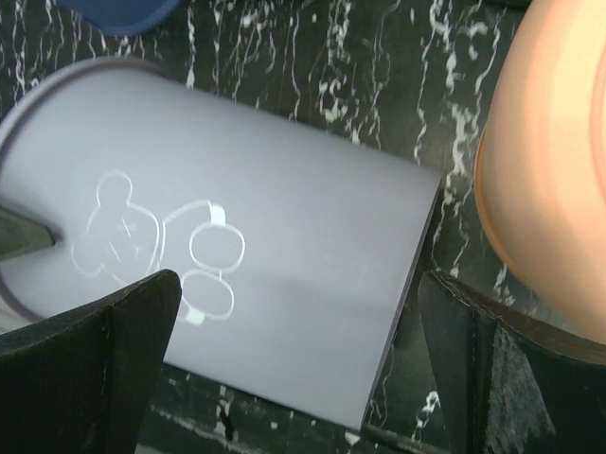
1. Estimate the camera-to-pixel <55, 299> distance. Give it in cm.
26.4 centimetres.
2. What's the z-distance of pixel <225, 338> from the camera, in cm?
23.5 centimetres.
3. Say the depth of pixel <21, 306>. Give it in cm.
27.7 centimetres.
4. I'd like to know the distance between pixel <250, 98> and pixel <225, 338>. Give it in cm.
30.8 centimetres.
